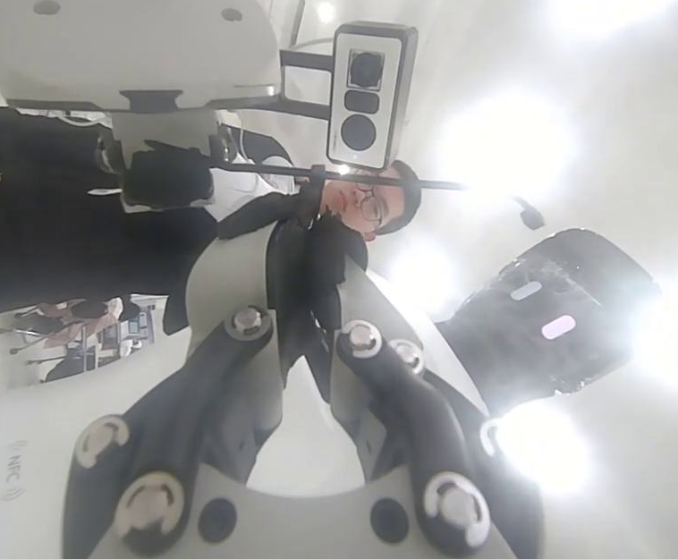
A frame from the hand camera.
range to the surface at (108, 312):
3.90 m
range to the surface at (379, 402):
0.08 m
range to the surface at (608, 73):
3.60 m
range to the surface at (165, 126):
0.14 m
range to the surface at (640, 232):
3.84 m
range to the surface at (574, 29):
3.61 m
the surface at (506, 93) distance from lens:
4.08 m
